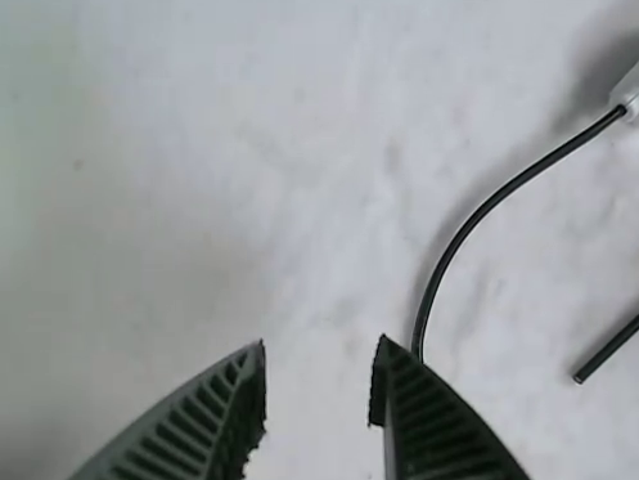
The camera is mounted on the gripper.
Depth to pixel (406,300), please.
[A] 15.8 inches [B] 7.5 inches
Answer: B
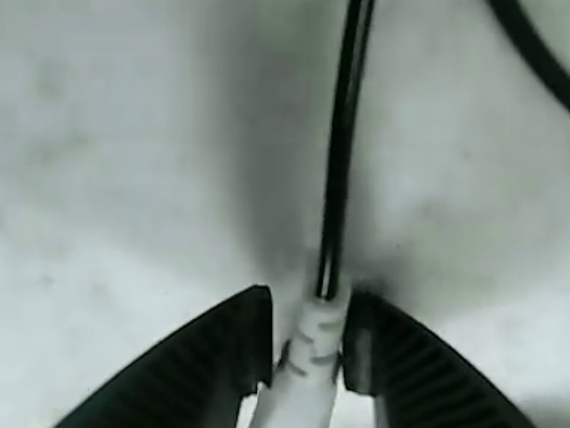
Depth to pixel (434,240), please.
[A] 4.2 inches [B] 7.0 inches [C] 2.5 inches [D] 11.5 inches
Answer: A
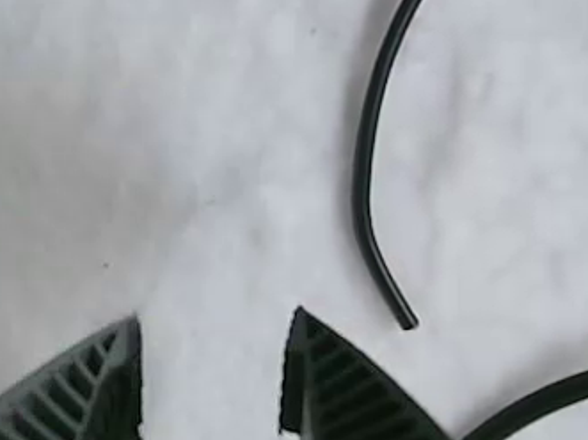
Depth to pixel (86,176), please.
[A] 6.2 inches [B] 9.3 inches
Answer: A
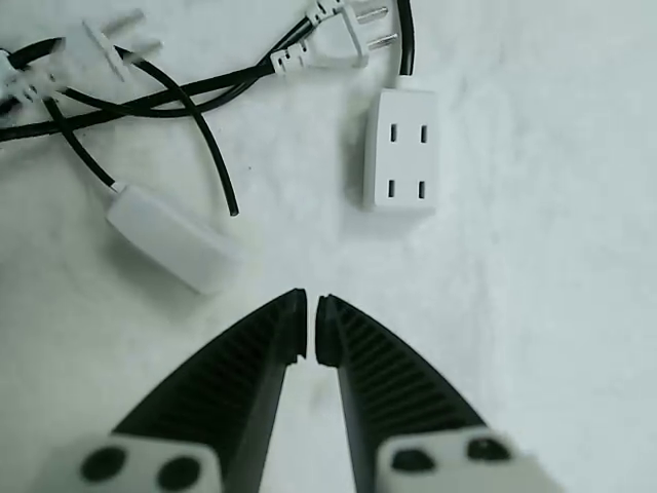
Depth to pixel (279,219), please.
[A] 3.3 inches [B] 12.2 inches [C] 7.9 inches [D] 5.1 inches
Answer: C
